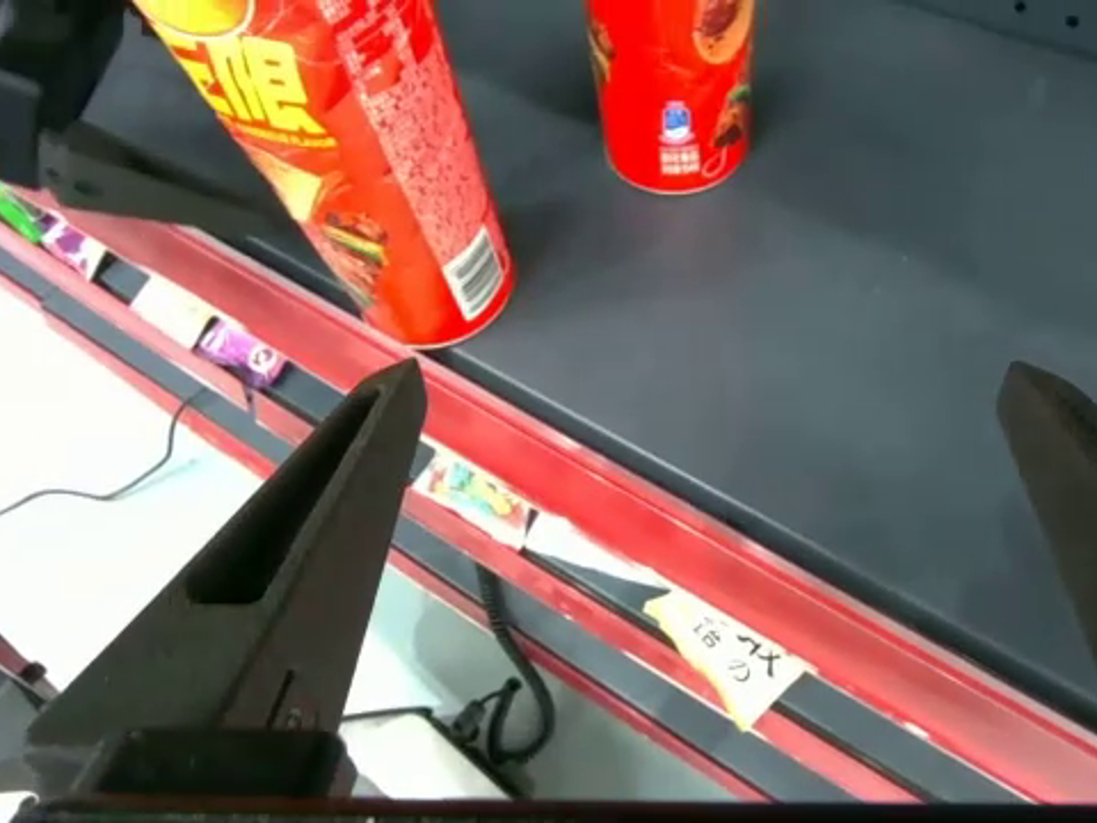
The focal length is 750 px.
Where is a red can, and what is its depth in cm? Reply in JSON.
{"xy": [670, 44], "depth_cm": 26.7}
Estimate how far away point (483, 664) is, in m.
1.128
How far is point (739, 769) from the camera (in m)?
0.963
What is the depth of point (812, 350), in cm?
29.1
